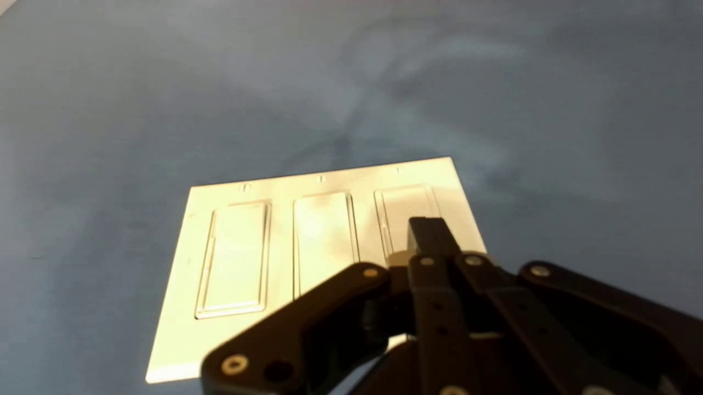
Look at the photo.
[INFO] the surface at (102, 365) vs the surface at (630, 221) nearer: The surface at (102, 365)
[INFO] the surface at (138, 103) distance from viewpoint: 32.0 centimetres
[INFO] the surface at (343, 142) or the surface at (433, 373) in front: The surface at (433, 373)
